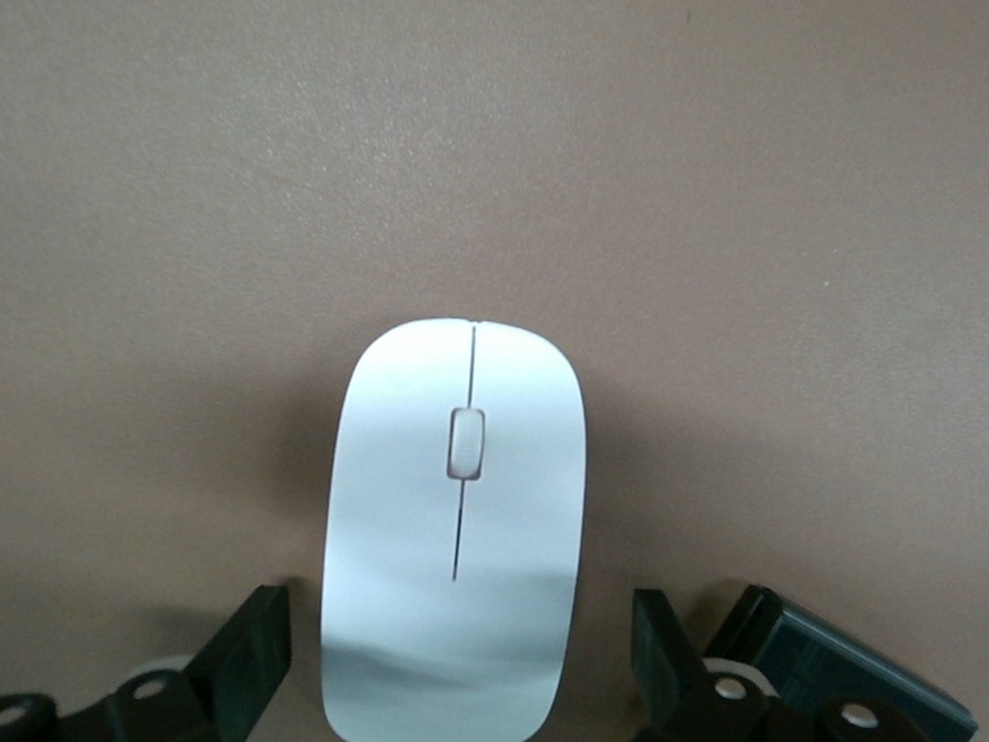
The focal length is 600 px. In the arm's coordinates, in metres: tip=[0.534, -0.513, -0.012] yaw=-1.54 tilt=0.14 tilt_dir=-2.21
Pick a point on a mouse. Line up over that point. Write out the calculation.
Mouse: at (456, 527)
Going straight down, the gripper lands at: (461, 604)
Gap right in the picture ≈ -0.001 m
Gap up in the picture ≈ 0.029 m
Picture right, in the arm's axes = (cos(yaw), sin(yaw)) = (cos(-1.54), sin(-1.54)) = (0.031, -1.000)
Picture up, in the arm's axes = (-sin(yaw), cos(yaw)) = (1.000, 0.031)
Move = gap right × picture right + gap up × picture up = -0.001 × (0.031, -1.000) + 0.029 × (1.000, 0.031) = (0.029, 0.002) m
Goal = tip + move = (0.534, -0.513) + (0.029, 0.002) = (0.563, -0.511) m
Length of the move = √(0.029² + 0.002²) = 0.029 m
Already lined up (within 0.02 m)? 0.029 ≥ 0.02, so no
